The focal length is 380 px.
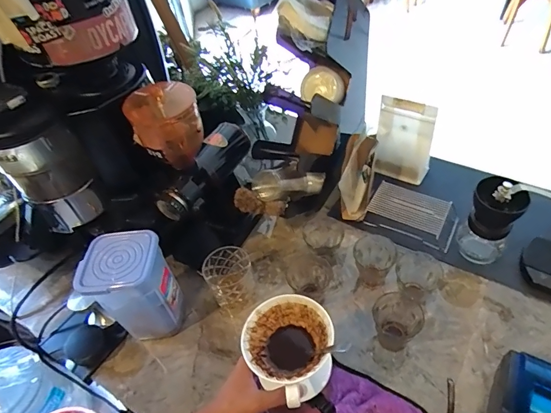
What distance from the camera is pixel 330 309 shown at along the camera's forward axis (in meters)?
0.684

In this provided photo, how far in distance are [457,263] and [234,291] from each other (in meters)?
0.430

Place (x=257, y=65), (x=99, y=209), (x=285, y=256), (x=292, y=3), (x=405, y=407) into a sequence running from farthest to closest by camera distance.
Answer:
(x=257, y=65), (x=285, y=256), (x=99, y=209), (x=292, y=3), (x=405, y=407)

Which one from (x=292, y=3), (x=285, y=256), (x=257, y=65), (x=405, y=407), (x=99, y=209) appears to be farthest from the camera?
(x=257, y=65)

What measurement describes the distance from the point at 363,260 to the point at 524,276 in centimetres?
29.6

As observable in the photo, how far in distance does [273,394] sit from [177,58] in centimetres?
162.7

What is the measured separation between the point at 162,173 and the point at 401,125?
515 millimetres

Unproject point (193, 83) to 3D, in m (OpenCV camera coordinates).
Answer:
(-0.199, -0.302, 0.946)

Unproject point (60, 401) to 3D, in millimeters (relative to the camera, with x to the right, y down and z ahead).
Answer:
(-718, 657, 1334)

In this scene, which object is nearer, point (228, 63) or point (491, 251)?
point (491, 251)

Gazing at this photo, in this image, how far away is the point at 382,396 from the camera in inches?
22.19

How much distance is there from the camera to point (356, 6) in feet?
2.208

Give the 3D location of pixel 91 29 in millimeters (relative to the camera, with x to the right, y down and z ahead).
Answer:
(-234, -228, 505)

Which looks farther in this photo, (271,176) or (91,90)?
(271,176)

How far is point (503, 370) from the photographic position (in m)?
0.519

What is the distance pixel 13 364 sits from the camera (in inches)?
50.65

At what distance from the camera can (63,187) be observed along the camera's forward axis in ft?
2.140

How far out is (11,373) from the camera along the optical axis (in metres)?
1.215

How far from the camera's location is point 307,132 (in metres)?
0.842

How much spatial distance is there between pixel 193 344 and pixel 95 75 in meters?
0.472

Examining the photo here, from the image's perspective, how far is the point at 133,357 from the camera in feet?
2.202

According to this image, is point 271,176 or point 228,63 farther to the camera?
point 228,63

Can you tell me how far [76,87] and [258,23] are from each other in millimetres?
405
